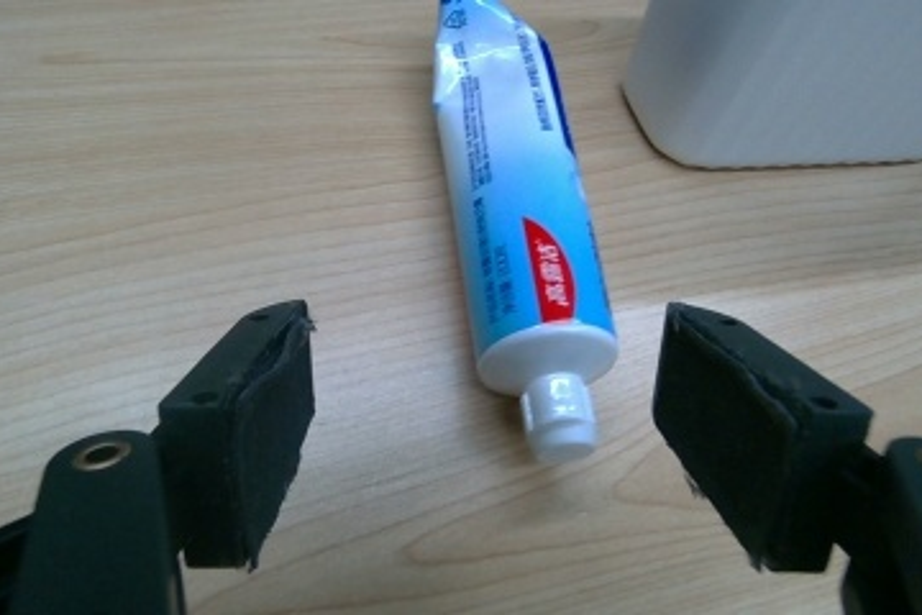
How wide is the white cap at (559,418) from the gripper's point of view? 1.8 cm
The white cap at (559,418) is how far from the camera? 13.5 cm
